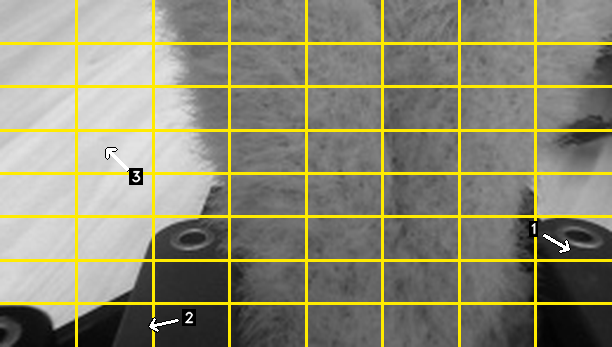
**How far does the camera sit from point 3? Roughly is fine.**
14 inches

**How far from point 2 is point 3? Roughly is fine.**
12 inches

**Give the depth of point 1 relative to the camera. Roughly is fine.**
3 inches

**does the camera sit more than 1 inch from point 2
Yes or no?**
yes

